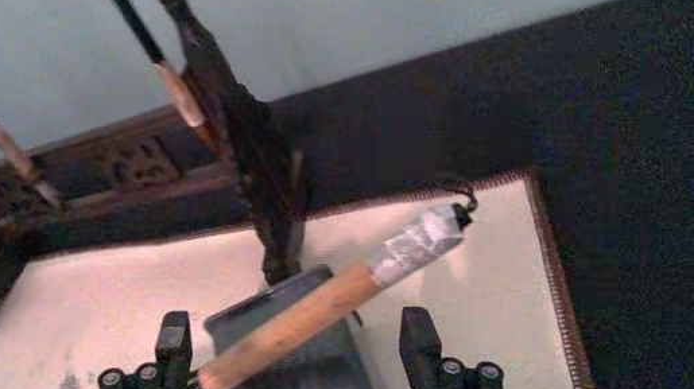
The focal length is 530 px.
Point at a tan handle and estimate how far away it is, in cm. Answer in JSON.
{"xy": [352, 287], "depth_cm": 18.0}
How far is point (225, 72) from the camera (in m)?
0.27
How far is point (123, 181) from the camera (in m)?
0.33
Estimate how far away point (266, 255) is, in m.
0.29
